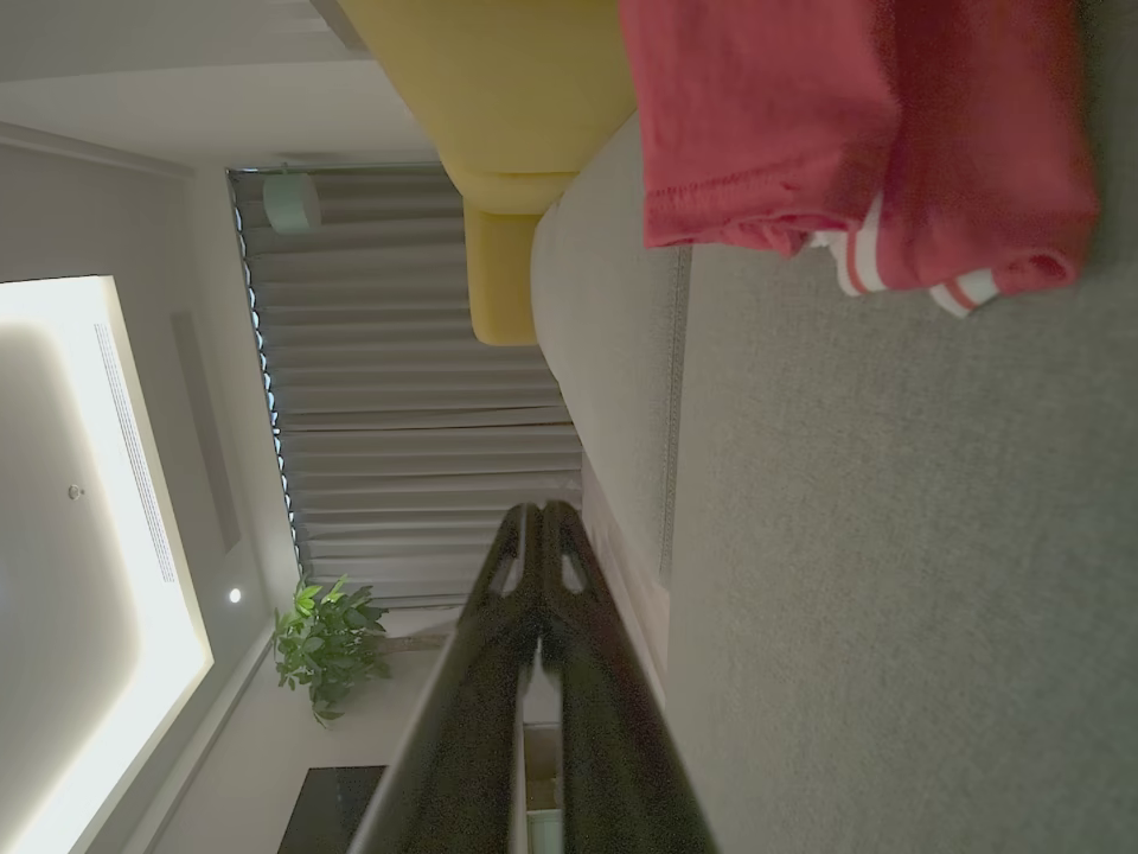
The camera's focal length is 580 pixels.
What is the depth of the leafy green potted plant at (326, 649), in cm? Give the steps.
Real span ≈ 61.8 cm
Edges: (274, 654), (384, 645)
Apparent span = √((384 − 274)² + (654 − 645)²) = 110 px
Distance = focal length × real span ÷ apparent span = 580 × 61.8 ÷ 110 = 325.9 cm
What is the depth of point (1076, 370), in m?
0.11
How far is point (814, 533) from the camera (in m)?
0.21
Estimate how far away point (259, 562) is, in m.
3.96
